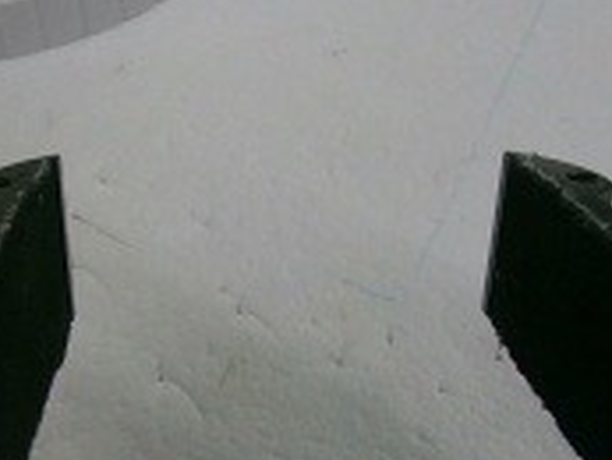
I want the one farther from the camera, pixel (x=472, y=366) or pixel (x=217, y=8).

pixel (x=217, y=8)

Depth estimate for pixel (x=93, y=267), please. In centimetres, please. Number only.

14.2

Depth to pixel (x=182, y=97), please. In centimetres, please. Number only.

17.0

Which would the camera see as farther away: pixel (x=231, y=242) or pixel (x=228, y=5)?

pixel (x=228, y=5)

